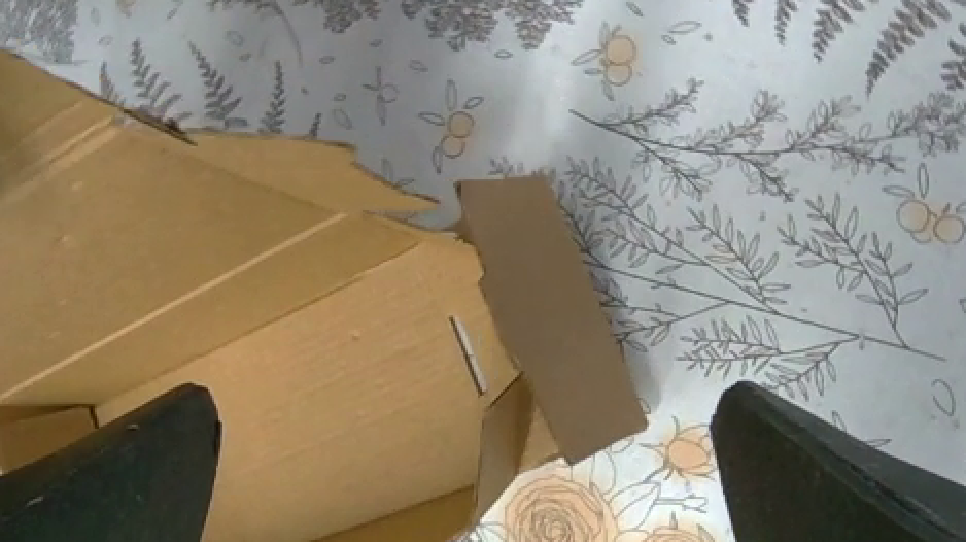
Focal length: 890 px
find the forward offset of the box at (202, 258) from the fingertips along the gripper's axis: 91 mm
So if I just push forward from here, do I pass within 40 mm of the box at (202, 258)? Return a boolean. false
